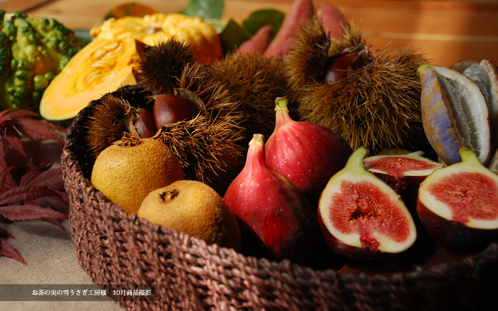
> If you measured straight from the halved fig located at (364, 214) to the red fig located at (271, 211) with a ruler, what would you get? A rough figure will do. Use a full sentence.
The distance of the halved fig located at (364, 214) from the red fig located at (271, 211) is about 6 centimeters.
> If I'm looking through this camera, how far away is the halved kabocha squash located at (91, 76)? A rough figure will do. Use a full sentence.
The picture puts the halved kabocha squash located at (91, 76) at a depth of 45 centimeters.
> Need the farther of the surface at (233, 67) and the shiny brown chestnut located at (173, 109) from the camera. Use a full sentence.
When the surface at (233, 67) and the shiny brown chestnut located at (173, 109) are compared by camera distance, the farther is the surface at (233, 67).
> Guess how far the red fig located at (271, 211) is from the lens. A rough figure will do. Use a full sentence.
The range from the camera to the red fig located at (271, 211) is 26 centimeters.
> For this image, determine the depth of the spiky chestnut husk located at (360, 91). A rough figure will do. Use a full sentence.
The range from the camera to the spiky chestnut husk located at (360, 91) is 35 centimeters.
